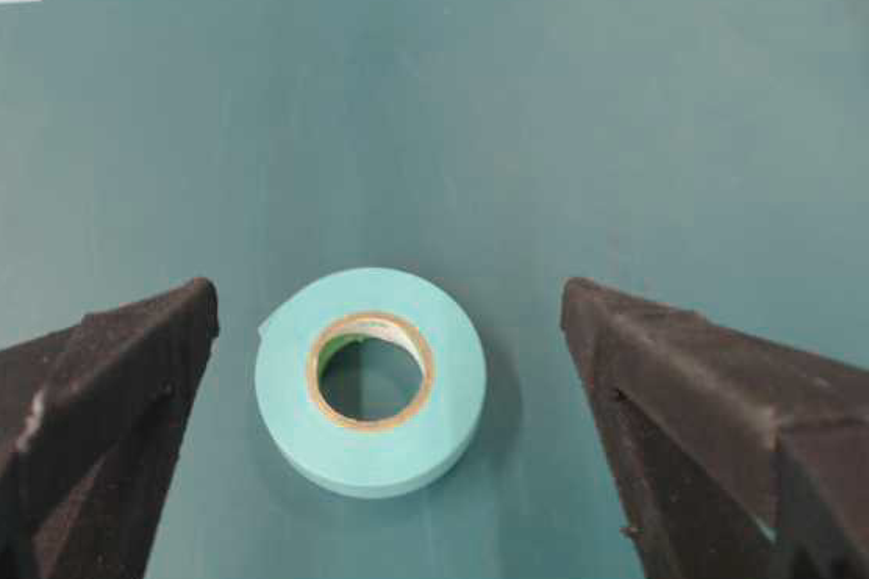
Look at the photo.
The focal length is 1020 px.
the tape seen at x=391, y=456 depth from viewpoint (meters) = 0.225
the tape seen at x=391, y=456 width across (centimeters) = 5.3
